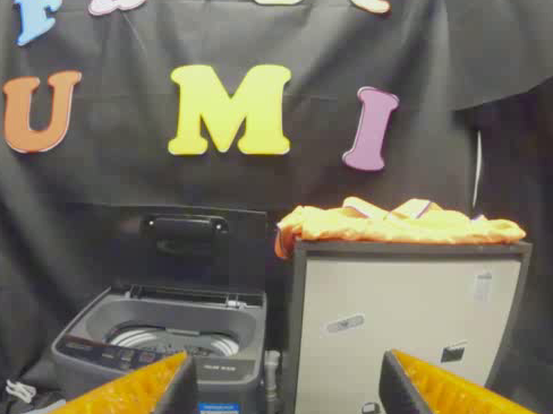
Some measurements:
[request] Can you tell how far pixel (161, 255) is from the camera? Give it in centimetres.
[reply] 79.7
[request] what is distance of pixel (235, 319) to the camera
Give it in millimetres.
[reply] 733
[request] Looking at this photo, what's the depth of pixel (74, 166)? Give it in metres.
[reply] 1.048
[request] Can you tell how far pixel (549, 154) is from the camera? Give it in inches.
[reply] 30.1
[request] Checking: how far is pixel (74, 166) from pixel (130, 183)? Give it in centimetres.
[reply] 21.6
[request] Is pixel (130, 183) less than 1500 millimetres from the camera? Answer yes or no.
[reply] Yes.
